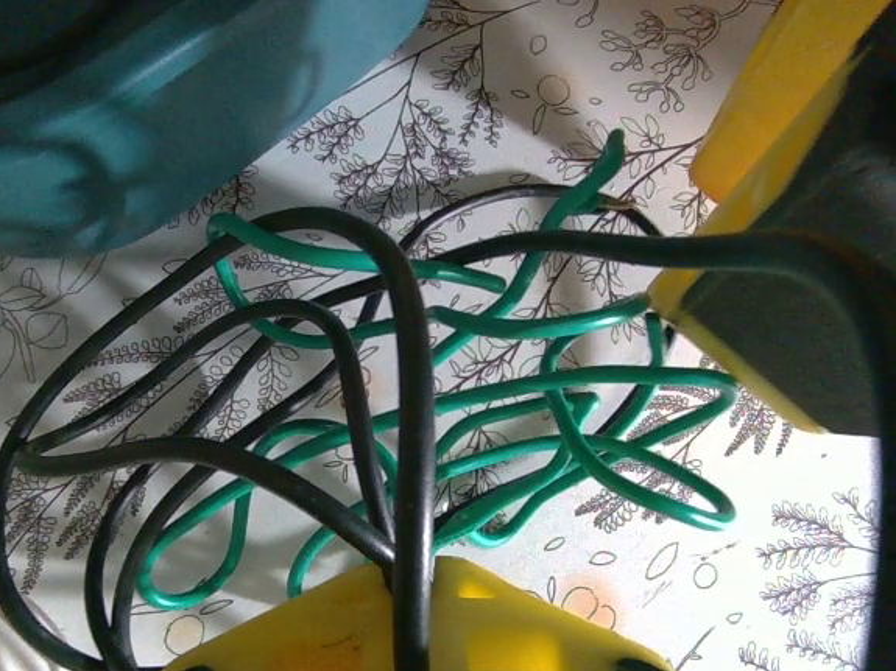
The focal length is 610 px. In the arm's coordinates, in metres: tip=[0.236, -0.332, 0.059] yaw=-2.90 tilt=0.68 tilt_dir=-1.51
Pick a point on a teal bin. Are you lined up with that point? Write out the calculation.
Teal bin: at (66, 151)
Where the gripper would land if it went straight down: (386, 570)
Offset right in the picture ≈ -0.051 m
Offset up in the picture ≈ 0.064 m
Picture right, in the arm's axes = (cos(yaw), sin(yaw)) = (cos(-2.90), sin(-2.90)) = (-0.971, -0.239)
Picture up, in the arm's axes = (-sin(yaw), cos(yaw)) = (0.239, -0.971)
Move = offset right * picture right + offset up * picture up = -0.051 * (-0.971, -0.239) + 0.064 * (0.239, -0.971) = (0.065, -0.050) m
New position = tip + move = (0.236, -0.332) + (0.065, -0.050) = (0.301, -0.382) m
Distance to move = sqrt(0.065^2 + (-0.050)^2) = 0.082 m
Lined up (within 0.02 m)? 0.082 >= 0.02, so no
